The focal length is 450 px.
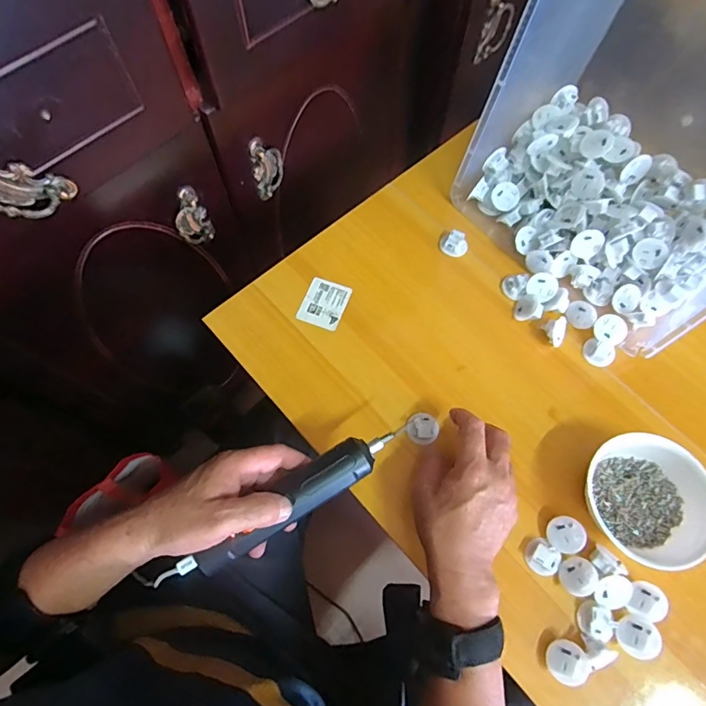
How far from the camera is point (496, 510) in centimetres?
37.7

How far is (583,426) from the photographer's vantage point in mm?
472

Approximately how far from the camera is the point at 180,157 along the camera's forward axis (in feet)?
1.527

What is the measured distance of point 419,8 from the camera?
0.556 meters

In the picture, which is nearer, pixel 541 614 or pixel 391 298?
pixel 541 614

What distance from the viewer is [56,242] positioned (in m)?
0.426

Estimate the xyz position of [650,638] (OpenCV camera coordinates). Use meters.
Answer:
(0.256, 0.247, 0.382)

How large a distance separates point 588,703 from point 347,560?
53.2 cm

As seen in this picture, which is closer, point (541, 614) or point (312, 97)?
point (541, 614)

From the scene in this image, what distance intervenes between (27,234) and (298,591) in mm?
464

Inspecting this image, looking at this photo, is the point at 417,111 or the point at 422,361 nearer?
the point at 422,361

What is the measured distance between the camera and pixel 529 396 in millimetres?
489

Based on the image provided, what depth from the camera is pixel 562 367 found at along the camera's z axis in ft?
1.653

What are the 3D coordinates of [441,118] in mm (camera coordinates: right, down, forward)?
(134, -354, 704)

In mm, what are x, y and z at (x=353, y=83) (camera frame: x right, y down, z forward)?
(0, -330, 572)

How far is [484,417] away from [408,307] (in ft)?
0.497

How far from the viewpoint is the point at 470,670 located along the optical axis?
32.3 centimetres

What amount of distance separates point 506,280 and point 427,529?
0.306 metres

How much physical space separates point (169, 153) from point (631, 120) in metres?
0.492

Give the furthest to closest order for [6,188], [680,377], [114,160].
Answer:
[680,377] > [114,160] > [6,188]

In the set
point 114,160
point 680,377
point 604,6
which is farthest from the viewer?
point 680,377

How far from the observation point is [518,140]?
546 mm

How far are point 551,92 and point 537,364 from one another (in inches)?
11.99
